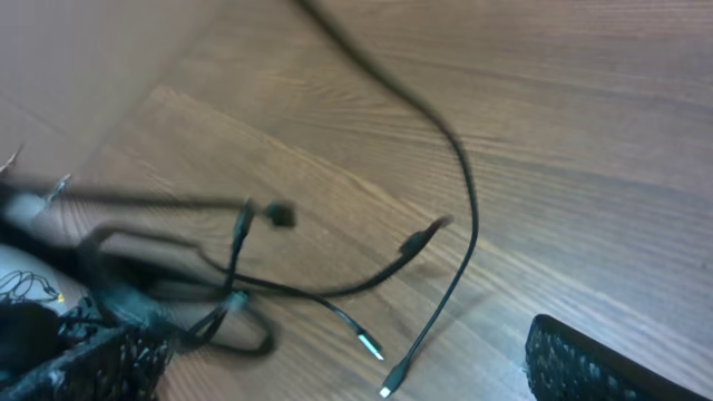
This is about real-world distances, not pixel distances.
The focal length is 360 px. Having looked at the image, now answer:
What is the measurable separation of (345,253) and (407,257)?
76 millimetres

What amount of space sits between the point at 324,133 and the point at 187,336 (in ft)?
1.111

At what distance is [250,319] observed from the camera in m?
0.439

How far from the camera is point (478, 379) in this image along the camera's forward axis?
12.28 inches

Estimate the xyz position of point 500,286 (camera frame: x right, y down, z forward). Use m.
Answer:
(0.140, 0.084, 0.342)

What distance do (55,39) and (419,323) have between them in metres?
0.907

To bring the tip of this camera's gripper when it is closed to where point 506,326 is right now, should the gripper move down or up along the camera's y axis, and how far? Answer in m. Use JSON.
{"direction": "down", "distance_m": 0.081}

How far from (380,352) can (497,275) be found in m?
0.137

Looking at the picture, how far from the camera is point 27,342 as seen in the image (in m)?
0.368

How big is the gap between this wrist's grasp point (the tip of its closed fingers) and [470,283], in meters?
0.289

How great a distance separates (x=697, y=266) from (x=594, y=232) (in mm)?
73

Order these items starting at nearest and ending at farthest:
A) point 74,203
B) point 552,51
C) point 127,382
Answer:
point 127,382
point 552,51
point 74,203

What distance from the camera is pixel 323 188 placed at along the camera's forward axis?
495mm

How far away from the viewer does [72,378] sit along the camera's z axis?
0.061 metres

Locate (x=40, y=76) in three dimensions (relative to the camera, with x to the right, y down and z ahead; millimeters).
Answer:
(-652, -255, 746)

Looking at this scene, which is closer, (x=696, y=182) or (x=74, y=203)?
(x=696, y=182)

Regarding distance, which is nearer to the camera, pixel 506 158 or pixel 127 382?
pixel 127 382

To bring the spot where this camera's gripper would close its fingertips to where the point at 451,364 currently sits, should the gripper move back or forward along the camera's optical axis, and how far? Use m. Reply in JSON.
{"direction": "forward", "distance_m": 0.231}

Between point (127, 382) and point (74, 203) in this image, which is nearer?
point (127, 382)

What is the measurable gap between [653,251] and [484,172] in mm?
167

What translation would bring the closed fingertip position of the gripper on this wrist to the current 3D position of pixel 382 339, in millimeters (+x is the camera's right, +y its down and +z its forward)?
(30, 107, 267)

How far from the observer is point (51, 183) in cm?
82.1

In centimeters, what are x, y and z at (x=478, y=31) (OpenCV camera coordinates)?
(18.3, -24.4, 52.5)

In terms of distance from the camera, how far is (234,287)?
18.63 inches

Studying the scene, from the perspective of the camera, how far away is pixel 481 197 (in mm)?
394

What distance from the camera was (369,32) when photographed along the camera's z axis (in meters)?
0.636

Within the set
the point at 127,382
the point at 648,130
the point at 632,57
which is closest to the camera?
the point at 127,382
